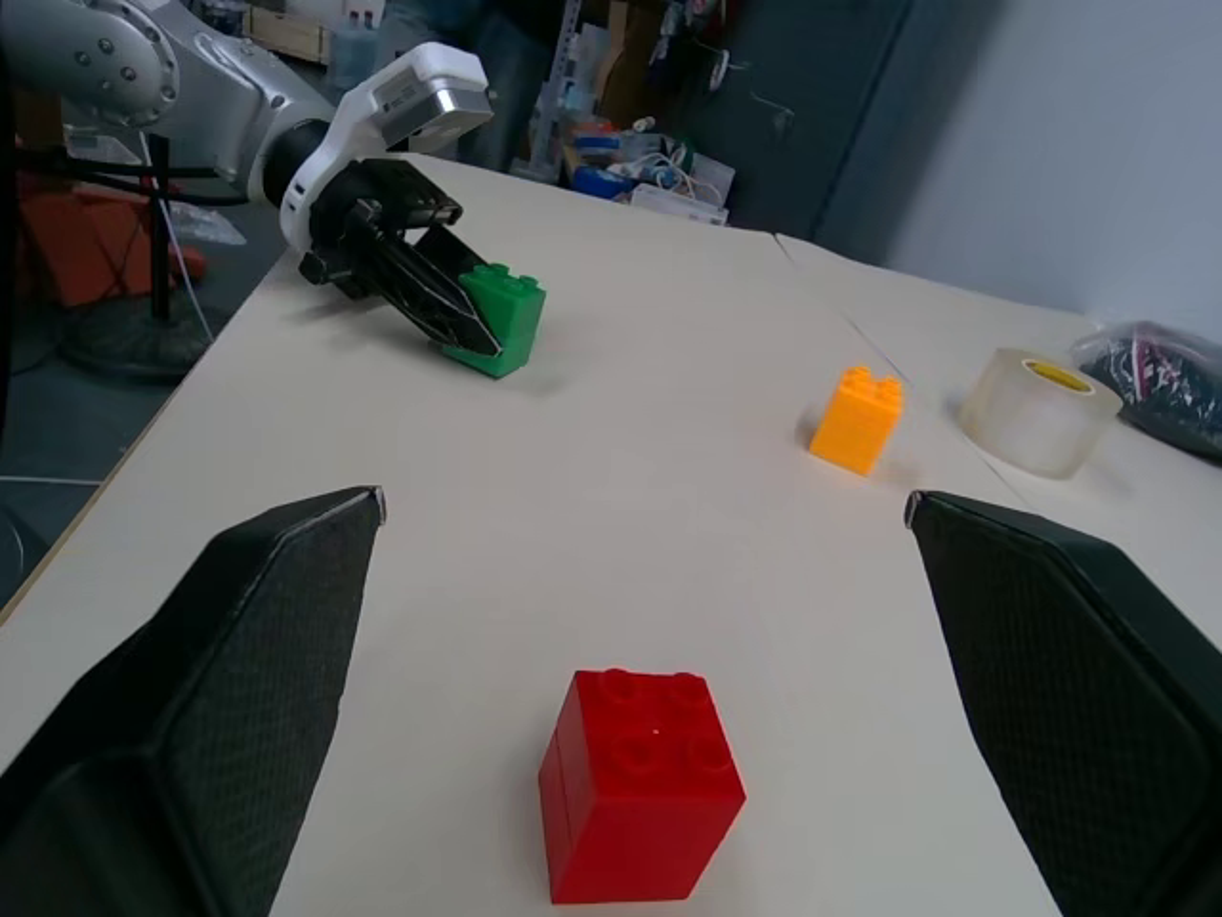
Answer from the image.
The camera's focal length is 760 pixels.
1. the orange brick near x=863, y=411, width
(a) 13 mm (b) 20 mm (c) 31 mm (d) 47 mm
c
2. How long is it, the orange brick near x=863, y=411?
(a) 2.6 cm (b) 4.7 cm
b
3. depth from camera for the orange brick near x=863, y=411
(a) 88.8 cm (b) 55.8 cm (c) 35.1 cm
c
